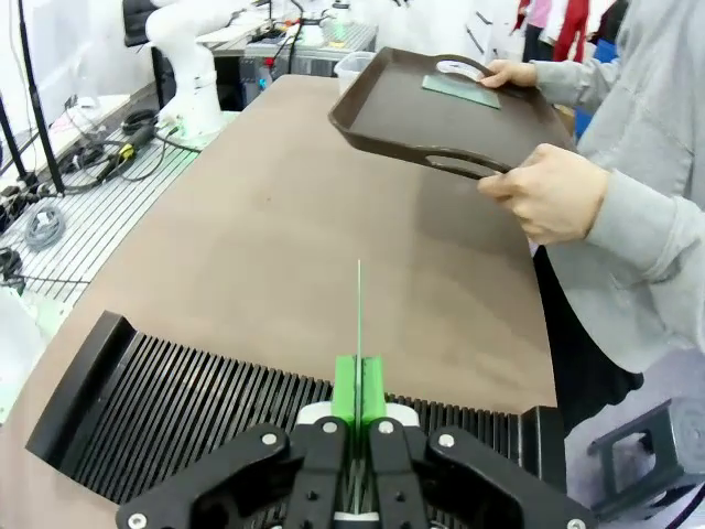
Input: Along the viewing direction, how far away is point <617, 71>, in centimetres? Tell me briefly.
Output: Point <617, 71> sits 50.8 centimetres from the camera.
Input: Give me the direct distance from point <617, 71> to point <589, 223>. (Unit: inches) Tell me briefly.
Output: The direct distance between point <617, 71> and point <589, 223> works out to 17.9 inches.
